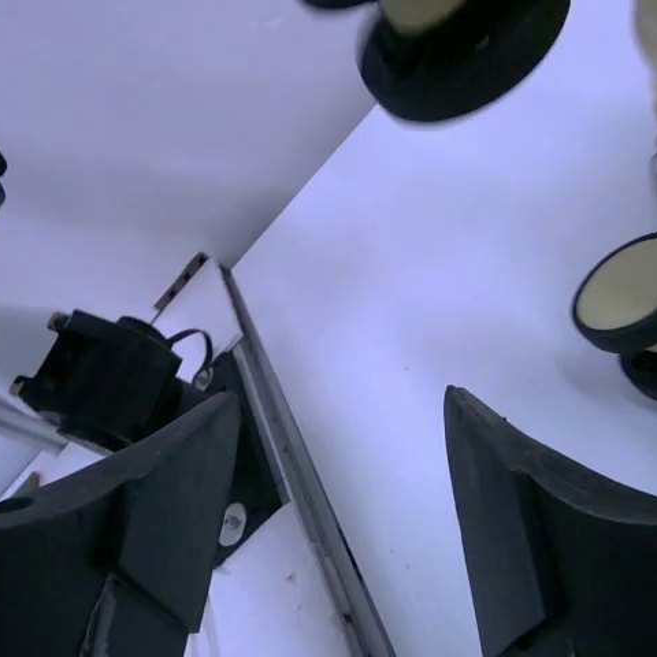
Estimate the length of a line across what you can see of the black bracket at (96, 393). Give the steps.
Physical size ≈ 8.3 cm
Opposite edges: (71, 436), (141, 322)
Apparent size = √((141 - 71)² + (436 - 322)²) = 134 px
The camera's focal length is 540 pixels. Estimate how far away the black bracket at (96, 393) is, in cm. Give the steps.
Distance = focal length × physical size / apparent size = 540 × 8.3 / 134 = 33.4 cm
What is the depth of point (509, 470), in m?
0.09
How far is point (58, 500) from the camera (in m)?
0.08
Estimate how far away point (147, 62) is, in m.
0.54
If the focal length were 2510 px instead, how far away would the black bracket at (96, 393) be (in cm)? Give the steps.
Distance = focal length × physical size / apparent size = 2510 × 8.3 / 134 = 155.5 cm
